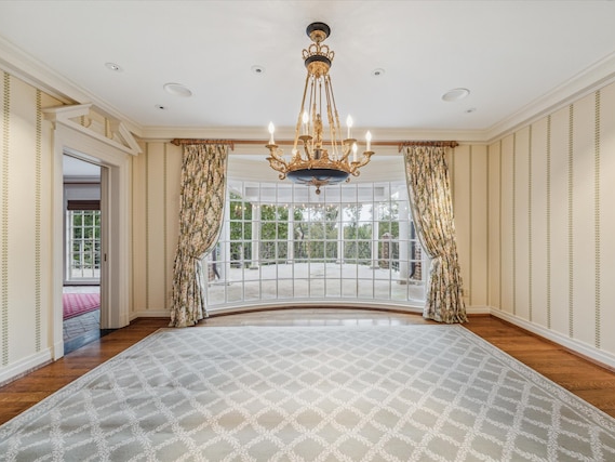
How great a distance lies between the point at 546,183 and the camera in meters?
3.26

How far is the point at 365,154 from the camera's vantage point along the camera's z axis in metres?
1.92

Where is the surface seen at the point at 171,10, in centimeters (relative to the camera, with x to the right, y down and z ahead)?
(-95, -156, 200)

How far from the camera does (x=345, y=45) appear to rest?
2291 millimetres

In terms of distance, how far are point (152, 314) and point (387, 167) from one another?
4.41 meters

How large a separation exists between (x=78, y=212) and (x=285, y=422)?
352 inches

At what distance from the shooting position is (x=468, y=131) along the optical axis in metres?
4.16

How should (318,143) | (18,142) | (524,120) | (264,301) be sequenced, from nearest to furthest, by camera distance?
(318,143) < (18,142) < (524,120) < (264,301)

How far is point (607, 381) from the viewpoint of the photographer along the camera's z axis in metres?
2.33

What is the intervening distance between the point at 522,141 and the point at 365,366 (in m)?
3.57

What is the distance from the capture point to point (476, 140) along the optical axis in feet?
13.7

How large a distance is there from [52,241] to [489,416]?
4252 millimetres

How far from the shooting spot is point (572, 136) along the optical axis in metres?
2.91

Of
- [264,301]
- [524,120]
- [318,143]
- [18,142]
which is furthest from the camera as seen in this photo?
[264,301]

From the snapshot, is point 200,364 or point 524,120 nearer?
point 200,364

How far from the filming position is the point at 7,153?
2.57 m

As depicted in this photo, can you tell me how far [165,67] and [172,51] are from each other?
0.31 meters

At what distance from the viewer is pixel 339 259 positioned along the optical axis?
4.97 metres

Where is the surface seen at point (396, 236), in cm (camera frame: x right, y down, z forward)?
(155, 9, 473)

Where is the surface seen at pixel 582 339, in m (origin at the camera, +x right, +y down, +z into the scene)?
(2.93, 1.15, 2.82)

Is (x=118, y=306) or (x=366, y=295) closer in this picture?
(x=118, y=306)

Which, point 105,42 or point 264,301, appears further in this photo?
point 264,301

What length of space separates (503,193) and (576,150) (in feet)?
3.86
